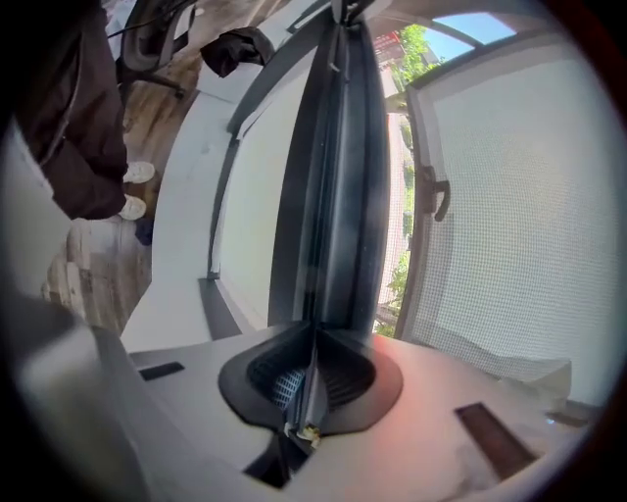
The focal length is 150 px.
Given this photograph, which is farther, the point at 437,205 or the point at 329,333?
the point at 437,205

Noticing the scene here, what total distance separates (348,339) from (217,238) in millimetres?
866

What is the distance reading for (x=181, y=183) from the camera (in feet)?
1.941

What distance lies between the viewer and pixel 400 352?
5.8 cm

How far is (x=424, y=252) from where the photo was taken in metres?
0.304

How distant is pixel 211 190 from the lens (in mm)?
696

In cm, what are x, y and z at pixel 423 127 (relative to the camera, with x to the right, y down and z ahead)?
(30.0, -32.6, 28.3)

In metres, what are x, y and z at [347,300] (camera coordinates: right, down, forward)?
(0.024, 0.039, 0.104)

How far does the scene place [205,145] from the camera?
2.063 ft

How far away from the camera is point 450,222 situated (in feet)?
0.877

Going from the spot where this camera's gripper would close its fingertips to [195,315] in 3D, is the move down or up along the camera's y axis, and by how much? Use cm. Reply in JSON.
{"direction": "down", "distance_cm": 17.4}

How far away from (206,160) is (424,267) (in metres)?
1.076

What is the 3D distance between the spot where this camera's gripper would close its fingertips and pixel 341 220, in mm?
78

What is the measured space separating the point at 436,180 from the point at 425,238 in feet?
0.454

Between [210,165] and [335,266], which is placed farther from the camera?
[210,165]

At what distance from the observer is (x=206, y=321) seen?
0.371m

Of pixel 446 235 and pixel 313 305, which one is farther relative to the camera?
pixel 446 235

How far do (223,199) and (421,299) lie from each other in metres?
0.963

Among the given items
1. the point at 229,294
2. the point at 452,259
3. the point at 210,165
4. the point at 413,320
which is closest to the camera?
the point at 452,259

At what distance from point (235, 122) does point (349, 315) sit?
105.2cm

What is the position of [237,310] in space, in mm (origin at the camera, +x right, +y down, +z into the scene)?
(-265, 219, 457)

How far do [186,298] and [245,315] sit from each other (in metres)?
0.304

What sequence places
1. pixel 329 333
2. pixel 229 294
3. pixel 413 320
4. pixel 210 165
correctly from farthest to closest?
pixel 210 165
pixel 229 294
pixel 413 320
pixel 329 333

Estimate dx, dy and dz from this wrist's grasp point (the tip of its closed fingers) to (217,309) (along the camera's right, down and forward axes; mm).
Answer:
(-333, 168, 343)

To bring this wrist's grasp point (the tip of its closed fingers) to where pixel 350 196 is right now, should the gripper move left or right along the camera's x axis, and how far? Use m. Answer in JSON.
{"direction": "right", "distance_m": 0.035}

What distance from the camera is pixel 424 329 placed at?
283 mm

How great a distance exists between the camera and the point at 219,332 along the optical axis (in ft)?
1.089
